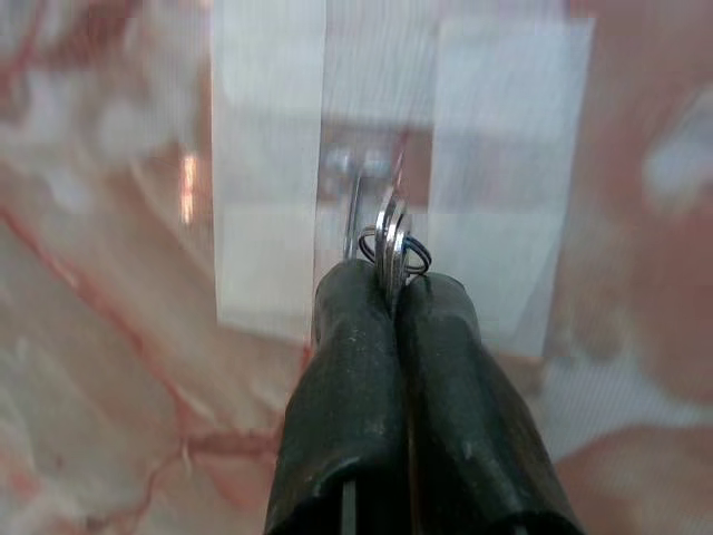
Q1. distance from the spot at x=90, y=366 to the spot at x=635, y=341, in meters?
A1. About 0.193 meters apart.

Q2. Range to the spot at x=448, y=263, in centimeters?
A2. 12.6 centimeters.

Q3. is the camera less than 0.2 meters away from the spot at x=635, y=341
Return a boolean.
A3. true

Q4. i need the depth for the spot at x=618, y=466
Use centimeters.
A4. 13.1 centimeters, roughly.

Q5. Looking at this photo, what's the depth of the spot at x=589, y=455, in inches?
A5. Depth: 5.2 inches.

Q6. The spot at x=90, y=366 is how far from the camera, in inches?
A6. Depth: 7.1 inches.

